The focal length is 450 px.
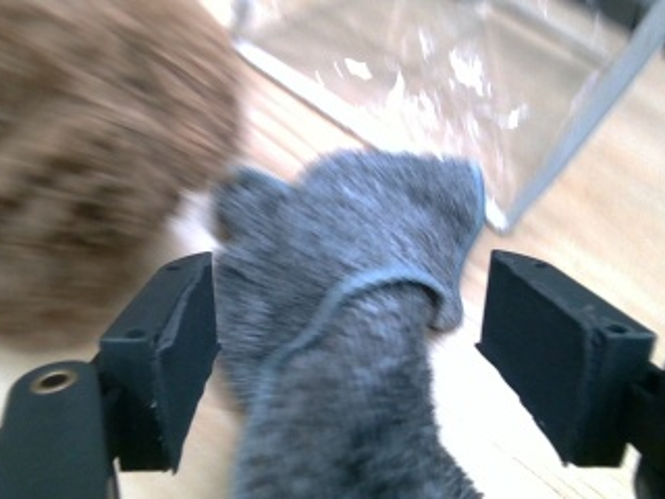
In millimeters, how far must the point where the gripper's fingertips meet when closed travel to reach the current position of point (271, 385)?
48

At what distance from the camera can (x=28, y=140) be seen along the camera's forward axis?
0.398 feet

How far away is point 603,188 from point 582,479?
0.184m

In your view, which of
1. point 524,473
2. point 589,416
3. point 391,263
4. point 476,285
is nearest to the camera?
point 589,416

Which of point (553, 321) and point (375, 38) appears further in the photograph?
point (375, 38)

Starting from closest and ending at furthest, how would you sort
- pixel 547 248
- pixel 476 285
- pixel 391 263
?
pixel 391 263 < pixel 476 285 < pixel 547 248

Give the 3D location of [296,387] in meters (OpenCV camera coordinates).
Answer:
(-0.010, 0.038, 0.125)

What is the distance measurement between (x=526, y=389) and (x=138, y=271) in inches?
6.00

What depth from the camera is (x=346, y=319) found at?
0.140 meters

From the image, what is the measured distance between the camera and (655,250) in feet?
0.885

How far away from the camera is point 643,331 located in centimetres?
6.7

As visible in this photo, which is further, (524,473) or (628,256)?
(628,256)

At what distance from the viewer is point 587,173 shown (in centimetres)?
29.6

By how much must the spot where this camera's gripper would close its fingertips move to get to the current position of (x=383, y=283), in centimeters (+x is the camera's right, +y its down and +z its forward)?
(1.2, 0.4, 3.0)

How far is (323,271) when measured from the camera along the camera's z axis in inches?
5.87

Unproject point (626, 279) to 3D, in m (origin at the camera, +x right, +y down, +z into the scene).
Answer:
(0.159, 0.016, 0.251)

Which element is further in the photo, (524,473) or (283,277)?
(524,473)

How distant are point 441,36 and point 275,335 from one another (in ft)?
0.962

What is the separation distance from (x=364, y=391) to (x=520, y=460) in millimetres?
97

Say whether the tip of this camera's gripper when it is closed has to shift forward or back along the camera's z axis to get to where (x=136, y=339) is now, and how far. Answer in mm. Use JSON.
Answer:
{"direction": "back", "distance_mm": 49}

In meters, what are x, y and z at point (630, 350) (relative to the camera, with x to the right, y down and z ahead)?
(0.043, 0.015, 0.067)

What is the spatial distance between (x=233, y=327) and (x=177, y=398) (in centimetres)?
8.9

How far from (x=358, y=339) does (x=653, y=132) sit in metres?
0.329

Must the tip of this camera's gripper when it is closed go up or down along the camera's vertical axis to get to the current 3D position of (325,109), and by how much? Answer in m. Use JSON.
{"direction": "up", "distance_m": 0.090}

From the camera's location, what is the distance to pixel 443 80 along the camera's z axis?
31.6 centimetres

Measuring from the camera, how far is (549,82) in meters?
0.348

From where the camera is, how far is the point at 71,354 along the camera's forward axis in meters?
0.159
